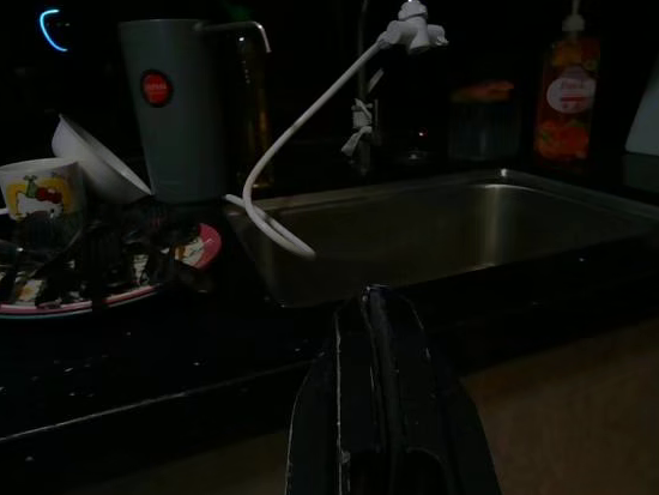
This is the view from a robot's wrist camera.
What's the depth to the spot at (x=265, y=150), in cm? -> 71.9cm.
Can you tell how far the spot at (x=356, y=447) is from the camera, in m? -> 0.067m.
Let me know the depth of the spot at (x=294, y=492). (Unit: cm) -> 6.3cm.
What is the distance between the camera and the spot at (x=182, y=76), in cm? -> 60.1cm.
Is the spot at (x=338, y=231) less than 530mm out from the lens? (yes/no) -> No.
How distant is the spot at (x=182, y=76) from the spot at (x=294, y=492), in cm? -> 62.0cm.
